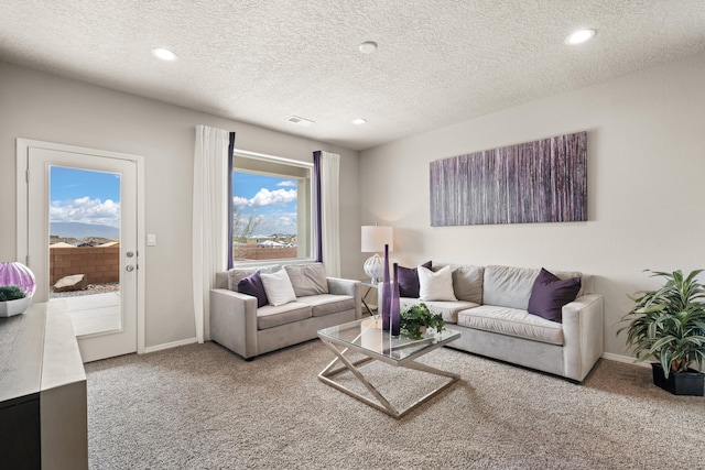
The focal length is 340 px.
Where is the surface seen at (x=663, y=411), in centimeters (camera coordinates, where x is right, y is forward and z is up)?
(205, 221, -116)

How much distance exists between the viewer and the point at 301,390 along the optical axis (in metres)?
2.55

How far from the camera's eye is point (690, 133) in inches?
109

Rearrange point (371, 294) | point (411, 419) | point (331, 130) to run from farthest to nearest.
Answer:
point (371, 294)
point (331, 130)
point (411, 419)

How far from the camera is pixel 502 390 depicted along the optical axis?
8.29ft

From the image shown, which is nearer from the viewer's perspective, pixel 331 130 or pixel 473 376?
pixel 473 376

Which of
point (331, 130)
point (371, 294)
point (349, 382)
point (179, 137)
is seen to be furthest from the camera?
point (371, 294)

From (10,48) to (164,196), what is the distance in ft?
5.12

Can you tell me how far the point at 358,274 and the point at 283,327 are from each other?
2.28 meters

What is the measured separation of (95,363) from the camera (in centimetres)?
311

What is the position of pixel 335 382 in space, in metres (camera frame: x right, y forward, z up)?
(-0.13, 2.64, -1.16)

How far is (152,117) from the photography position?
3.50 m

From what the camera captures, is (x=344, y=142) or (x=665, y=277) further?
(x=344, y=142)

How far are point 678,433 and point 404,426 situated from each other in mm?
1594

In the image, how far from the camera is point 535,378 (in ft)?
9.00

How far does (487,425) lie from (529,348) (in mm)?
1051

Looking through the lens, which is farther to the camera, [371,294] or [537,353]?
[371,294]

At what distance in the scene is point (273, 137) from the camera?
4.55m

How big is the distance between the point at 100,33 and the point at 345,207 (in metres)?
3.60

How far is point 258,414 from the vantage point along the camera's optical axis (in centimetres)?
221

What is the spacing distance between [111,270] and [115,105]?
1607mm

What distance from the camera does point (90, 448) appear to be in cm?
188

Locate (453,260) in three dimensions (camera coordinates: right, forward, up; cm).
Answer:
(130, 435, -33)
